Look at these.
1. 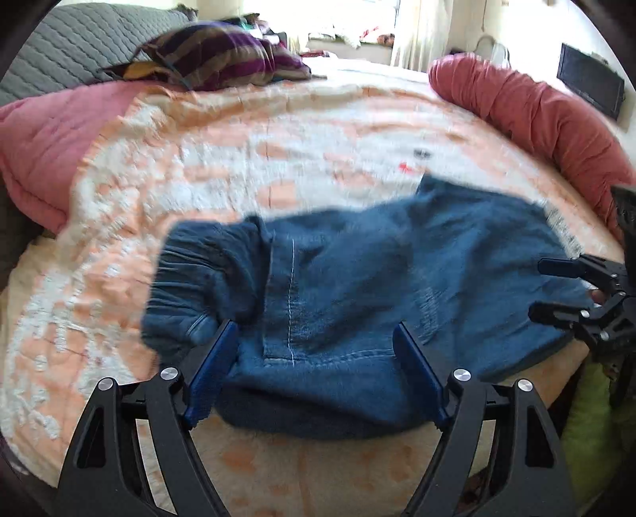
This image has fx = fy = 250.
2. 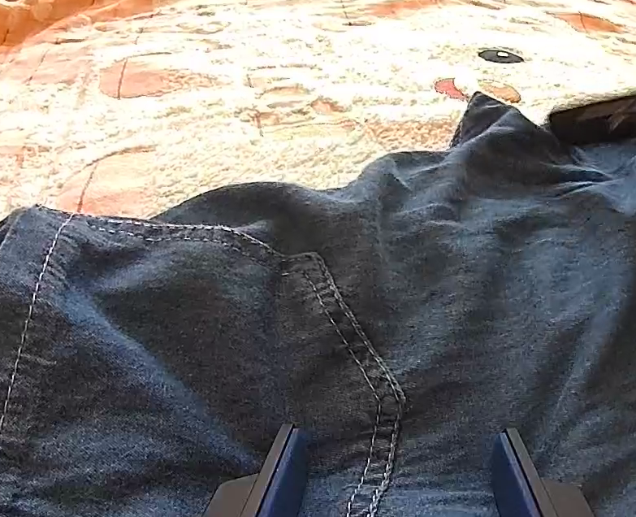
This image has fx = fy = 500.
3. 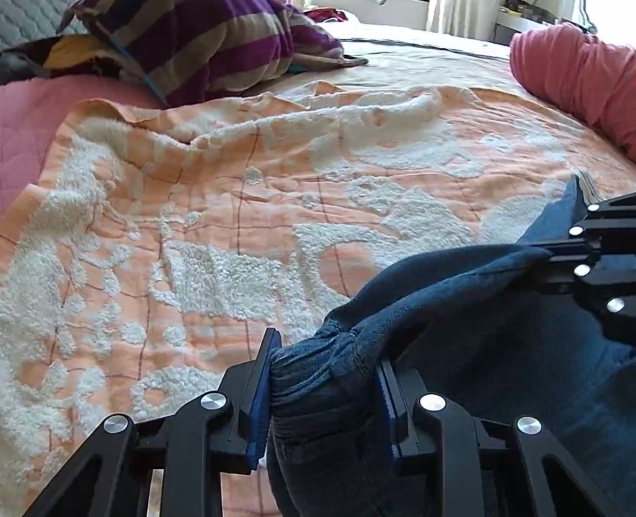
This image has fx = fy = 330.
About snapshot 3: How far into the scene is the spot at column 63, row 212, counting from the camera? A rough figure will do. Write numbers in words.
twenty centimetres

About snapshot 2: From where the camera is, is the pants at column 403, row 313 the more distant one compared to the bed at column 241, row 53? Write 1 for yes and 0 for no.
0

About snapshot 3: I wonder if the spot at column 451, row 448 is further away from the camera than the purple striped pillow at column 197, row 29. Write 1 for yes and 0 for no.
0

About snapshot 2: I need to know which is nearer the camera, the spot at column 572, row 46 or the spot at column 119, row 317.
the spot at column 119, row 317

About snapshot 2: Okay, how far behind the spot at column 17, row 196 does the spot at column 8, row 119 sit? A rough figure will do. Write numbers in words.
six centimetres

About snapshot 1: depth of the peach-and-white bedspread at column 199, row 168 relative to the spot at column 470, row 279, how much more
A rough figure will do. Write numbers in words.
twelve centimetres

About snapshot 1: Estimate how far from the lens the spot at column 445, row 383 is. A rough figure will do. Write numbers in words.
seven centimetres

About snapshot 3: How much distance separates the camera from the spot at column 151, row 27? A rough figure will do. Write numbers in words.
thirty-three centimetres

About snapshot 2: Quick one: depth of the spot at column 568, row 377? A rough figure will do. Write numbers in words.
eleven centimetres

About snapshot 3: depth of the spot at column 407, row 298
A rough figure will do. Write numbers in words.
twelve centimetres

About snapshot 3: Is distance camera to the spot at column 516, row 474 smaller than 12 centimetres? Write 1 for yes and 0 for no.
1

